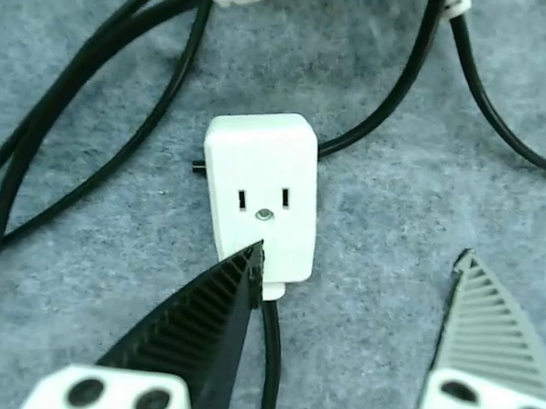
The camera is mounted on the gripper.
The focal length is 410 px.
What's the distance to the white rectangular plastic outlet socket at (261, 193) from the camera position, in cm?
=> 11.6
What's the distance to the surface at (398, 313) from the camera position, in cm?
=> 14.8
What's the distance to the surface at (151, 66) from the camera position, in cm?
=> 12.2
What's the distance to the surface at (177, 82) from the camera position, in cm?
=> 12.0
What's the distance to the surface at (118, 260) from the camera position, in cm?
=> 13.4
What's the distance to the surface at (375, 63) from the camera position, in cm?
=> 12.7
